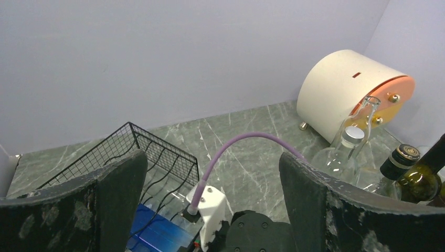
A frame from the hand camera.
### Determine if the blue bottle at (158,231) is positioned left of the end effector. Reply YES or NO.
YES.

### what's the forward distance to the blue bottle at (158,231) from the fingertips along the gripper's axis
Close to 3.5 centimetres.

